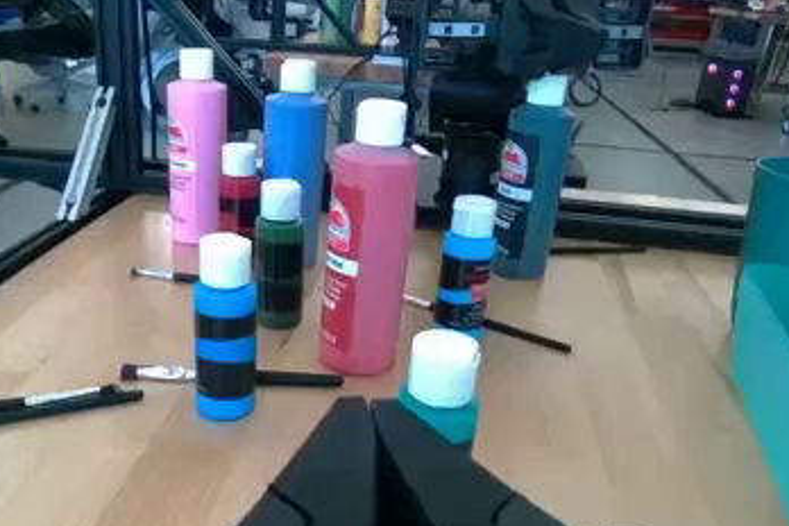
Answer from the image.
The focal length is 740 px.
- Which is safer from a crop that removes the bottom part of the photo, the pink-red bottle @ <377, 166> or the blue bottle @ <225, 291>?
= the pink-red bottle
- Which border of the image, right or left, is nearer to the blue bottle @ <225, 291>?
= left
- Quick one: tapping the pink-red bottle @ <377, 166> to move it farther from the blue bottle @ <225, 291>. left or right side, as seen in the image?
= left
